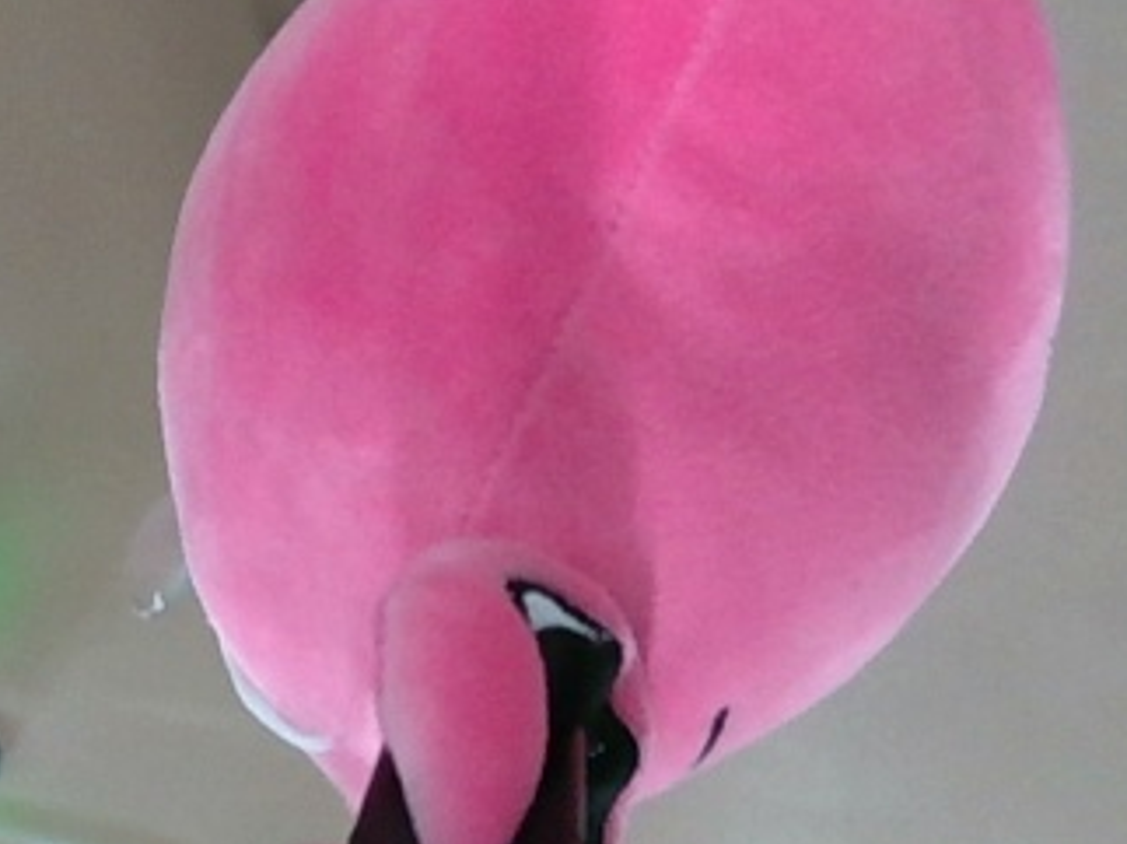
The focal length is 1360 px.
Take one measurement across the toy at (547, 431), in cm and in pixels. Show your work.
True span ≈ 11.9 cm
Endpoints: (200, 163), (857, 670)
Span in pixels = √((857 - 200)² + (670 - 163)²) = 830 px
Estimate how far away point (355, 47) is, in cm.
19.4
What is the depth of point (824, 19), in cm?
18.5
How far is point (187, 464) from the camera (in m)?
0.19
